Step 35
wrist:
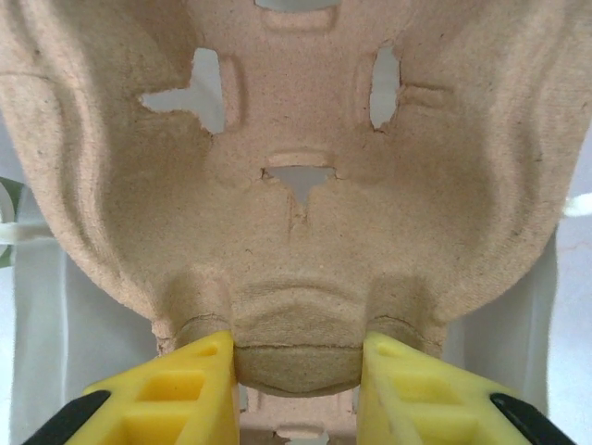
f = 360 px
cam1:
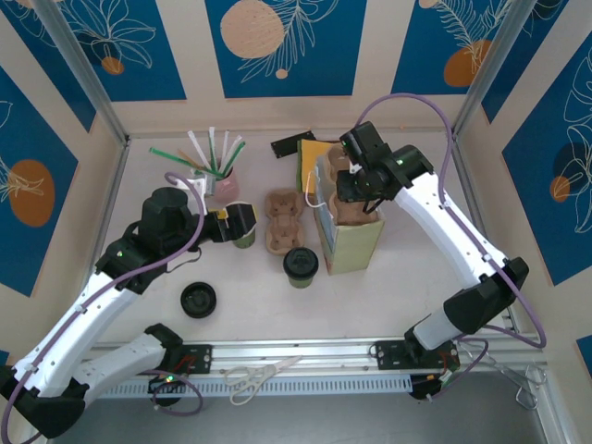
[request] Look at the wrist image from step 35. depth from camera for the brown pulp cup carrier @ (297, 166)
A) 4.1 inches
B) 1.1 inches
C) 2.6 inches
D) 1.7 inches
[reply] A
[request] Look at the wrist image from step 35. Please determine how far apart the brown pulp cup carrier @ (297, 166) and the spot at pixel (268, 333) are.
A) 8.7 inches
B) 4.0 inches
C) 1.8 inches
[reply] C
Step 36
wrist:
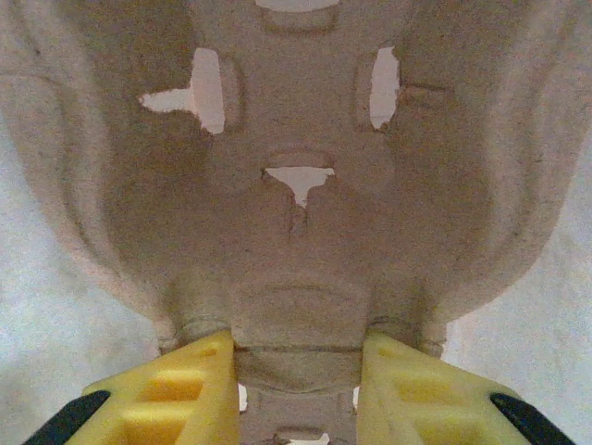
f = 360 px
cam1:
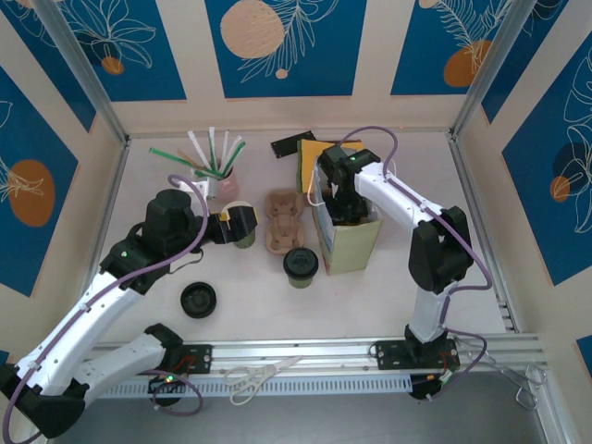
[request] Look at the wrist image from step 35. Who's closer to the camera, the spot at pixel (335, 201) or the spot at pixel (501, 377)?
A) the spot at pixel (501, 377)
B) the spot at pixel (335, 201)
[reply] B
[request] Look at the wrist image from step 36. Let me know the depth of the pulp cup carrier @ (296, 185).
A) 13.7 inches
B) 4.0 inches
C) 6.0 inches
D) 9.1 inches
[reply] B
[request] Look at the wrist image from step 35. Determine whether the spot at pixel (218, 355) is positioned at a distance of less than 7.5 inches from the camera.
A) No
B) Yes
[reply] B
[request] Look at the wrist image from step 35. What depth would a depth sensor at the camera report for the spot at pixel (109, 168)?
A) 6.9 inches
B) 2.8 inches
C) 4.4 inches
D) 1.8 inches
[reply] B
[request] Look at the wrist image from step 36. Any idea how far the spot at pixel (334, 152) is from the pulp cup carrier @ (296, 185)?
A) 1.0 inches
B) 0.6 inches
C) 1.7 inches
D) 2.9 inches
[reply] B
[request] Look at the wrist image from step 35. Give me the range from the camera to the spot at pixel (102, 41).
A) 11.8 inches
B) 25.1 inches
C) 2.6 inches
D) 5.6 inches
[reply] C
